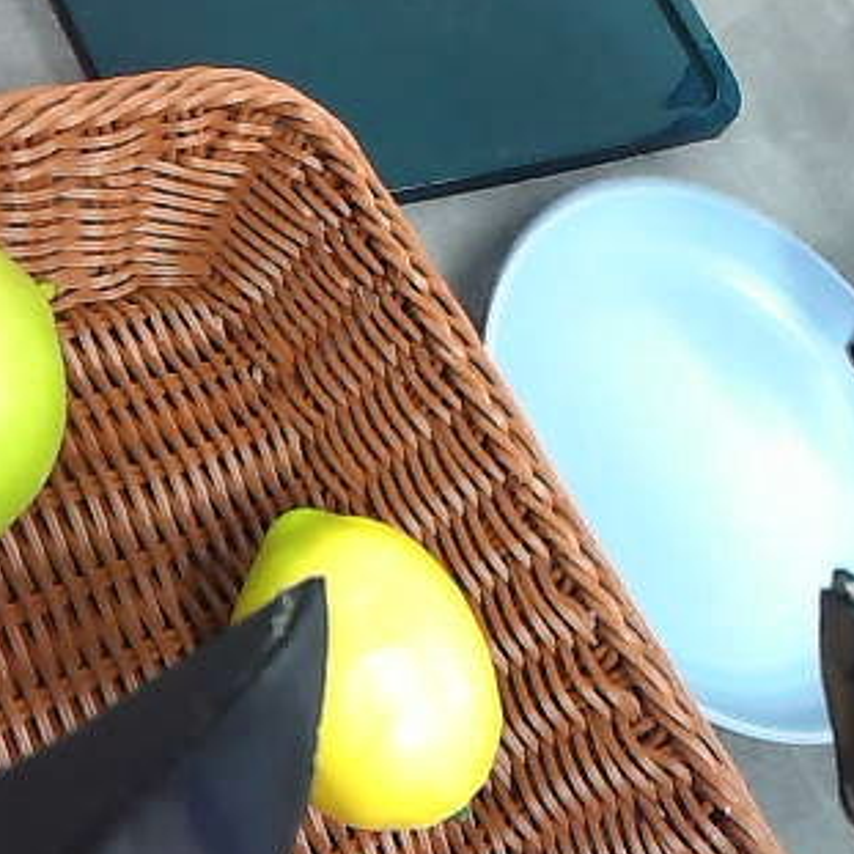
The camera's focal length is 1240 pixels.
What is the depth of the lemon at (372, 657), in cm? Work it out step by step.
Physical size: about 7.8 cm
Endpoints: (309, 509), (442, 819)
Apparent size = sqrt((442 - 309)^2 + (819 - 509)^2) = 337 px
Depth = focal length * physical size / apparent size = 1240 * 7.8 / 337 = 28.7 cm
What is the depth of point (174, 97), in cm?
32.4
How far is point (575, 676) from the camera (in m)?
0.322
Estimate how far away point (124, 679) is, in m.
0.302
